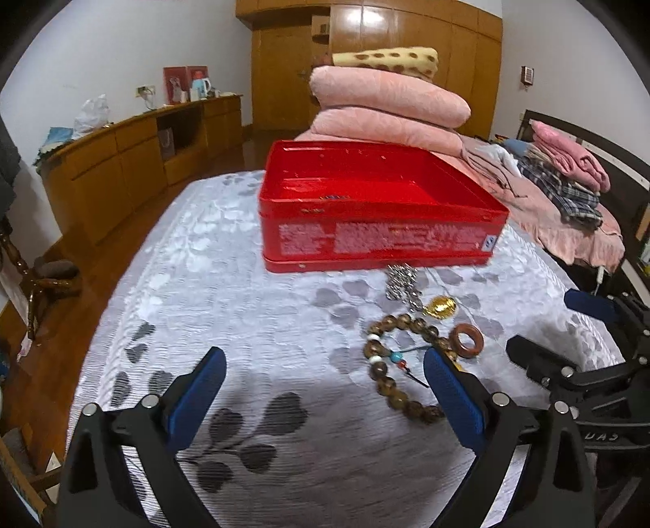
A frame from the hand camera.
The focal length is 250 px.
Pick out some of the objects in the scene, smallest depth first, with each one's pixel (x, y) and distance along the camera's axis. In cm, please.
- bed: [297, 432]; 11.7 cm
- brown bead bracelet: [373, 350]; 15.1 cm
- brown ring: [468, 329]; 16.8 cm
- red box: [342, 205]; 17.6 cm
- silver chain necklace: [401, 279]; 20.2 cm
- pink folded blanket: [394, 93]; 71.8 cm
- pink folded blanket: [364, 124]; 81.8 cm
- wooden cabinet: [142, 165]; 117.0 cm

